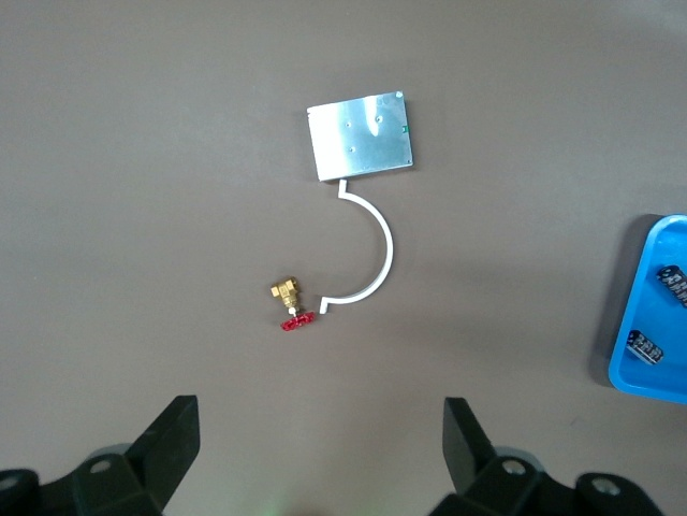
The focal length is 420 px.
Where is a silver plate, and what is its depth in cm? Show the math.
Pixel: (361, 137)
Edge pixels: (312, 144), (407, 128)
Span in pixels = √((407 - 312)² + (144 - 128)²) = 96 px
Physical span ≈ 13.0 cm
Distance from the camera = focal length × physical span / span in pixels = 420 × 13.0 / 96 = 56.9 cm
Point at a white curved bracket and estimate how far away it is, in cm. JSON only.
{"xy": [354, 298], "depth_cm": 62.0}
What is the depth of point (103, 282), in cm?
65.6
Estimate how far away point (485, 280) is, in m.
0.62
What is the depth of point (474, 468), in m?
0.11
